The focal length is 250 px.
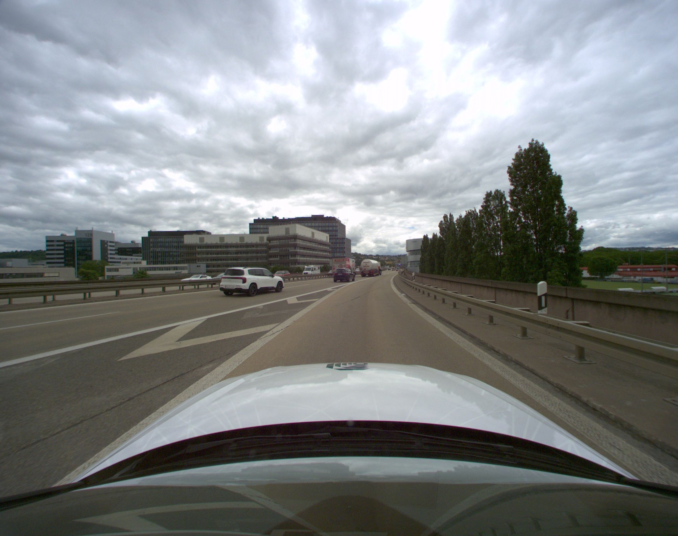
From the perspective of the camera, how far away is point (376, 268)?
54.5 m

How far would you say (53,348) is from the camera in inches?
197

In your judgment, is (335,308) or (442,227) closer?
(335,308)

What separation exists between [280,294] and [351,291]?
4879 mm

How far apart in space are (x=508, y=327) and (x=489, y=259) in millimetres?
35860

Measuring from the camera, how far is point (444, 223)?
74819 mm

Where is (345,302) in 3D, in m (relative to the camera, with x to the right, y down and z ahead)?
(0.06, 1.67, 11.86)

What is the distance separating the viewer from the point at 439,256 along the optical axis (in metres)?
74.9

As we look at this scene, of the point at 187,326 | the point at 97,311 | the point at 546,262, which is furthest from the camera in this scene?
the point at 546,262

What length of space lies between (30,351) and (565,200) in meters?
34.1

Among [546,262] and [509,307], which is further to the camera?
[546,262]

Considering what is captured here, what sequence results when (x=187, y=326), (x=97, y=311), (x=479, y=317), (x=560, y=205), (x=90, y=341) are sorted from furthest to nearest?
(x=560, y=205)
(x=97, y=311)
(x=479, y=317)
(x=187, y=326)
(x=90, y=341)

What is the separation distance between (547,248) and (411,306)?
22593 mm

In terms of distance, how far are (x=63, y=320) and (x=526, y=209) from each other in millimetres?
33029

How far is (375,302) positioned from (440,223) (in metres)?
71.0

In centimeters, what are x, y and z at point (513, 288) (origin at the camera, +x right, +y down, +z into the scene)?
(1834, 229, 2744)

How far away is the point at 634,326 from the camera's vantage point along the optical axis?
4.08 metres

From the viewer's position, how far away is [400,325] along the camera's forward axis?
706 cm

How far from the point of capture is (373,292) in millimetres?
17001

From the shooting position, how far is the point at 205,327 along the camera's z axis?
6.78m

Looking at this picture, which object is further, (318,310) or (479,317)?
(318,310)

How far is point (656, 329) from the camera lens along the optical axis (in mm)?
3782

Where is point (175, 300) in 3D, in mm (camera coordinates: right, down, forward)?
(-8240, 1661, 12437)
